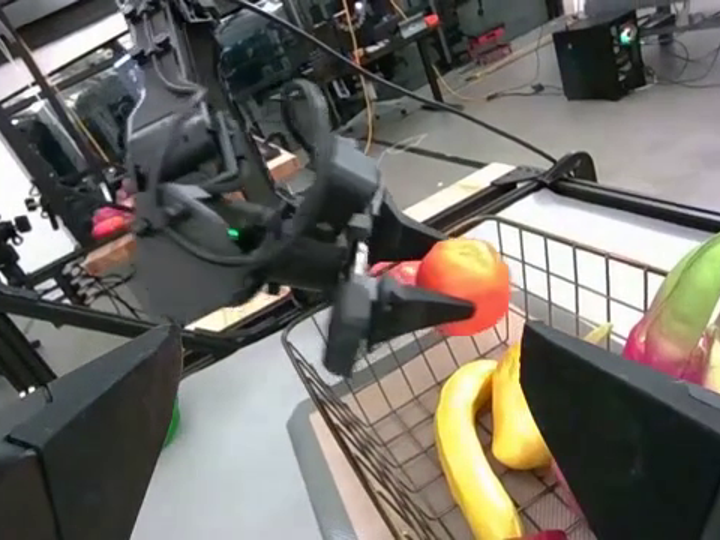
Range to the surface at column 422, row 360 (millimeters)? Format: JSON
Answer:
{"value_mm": 515}
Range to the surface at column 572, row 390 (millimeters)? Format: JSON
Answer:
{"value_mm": 91}
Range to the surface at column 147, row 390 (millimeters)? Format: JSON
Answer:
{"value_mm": 84}
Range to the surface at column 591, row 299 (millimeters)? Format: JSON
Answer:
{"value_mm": 499}
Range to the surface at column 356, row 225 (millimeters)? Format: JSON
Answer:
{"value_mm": 339}
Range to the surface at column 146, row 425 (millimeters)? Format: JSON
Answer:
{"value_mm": 85}
